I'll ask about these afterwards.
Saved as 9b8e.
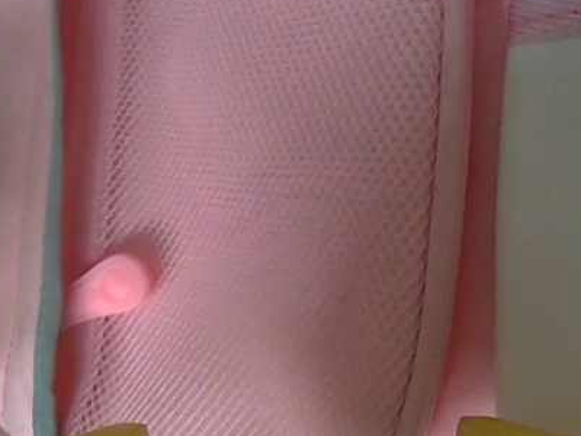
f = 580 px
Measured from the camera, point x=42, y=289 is 15 centimetres away.
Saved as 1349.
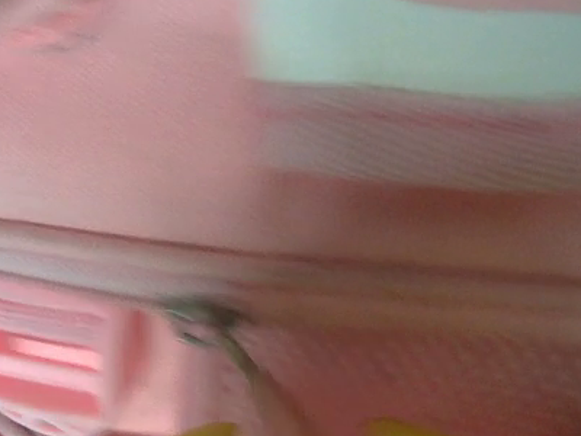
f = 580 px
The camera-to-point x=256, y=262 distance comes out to 11 centimetres.
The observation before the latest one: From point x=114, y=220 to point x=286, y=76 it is 6 centimetres.
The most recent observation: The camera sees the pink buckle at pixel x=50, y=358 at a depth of 12 centimetres.
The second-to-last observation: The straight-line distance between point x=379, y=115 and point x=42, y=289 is 10 centimetres.
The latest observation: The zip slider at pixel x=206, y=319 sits 11 centimetres from the camera.
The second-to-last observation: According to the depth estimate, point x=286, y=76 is 12 centimetres from the camera.
